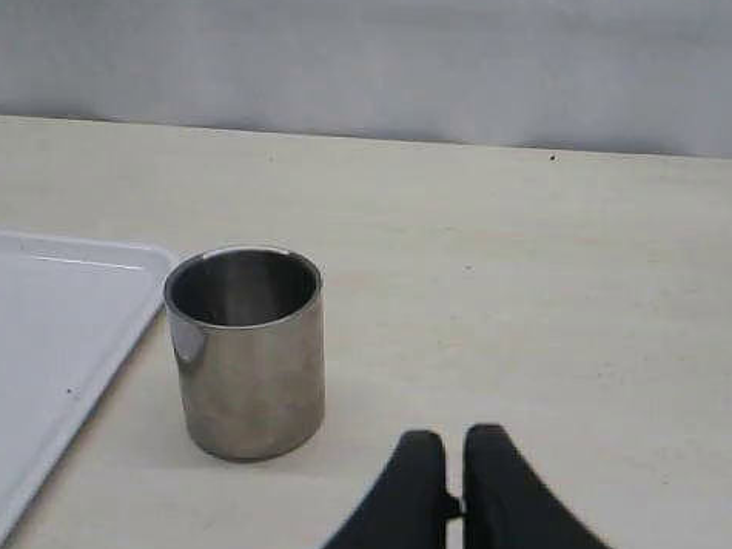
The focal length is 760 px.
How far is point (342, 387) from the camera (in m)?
0.411
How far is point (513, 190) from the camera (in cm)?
61.7
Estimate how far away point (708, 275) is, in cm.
53.0
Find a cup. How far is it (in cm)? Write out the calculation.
Position in the image: (242, 304)
Endpoints: (242, 247), (248, 459)
Size in the image = √((248 − 242)² + (459 − 247)²) = 212 px
Actual size ≈ 10.5 cm
Distance from the camera = focal length × actual size / size in the image = 760 × 10.5 / 212 = 37.6 cm
